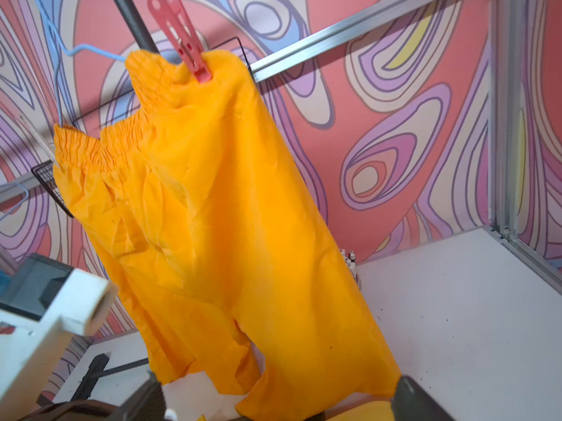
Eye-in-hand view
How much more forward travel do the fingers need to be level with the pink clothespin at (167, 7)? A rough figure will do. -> 17 cm
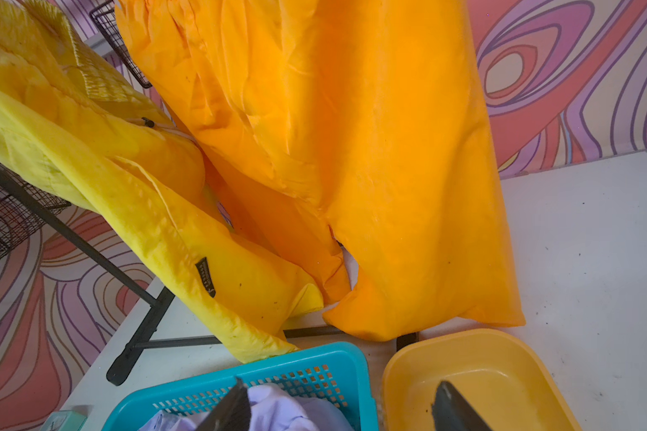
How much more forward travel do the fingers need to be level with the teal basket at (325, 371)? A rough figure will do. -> 17 cm
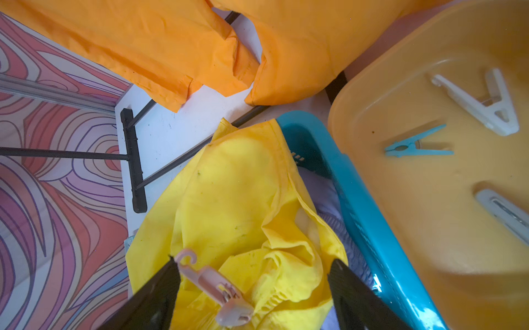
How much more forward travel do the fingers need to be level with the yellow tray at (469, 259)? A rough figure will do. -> 6 cm
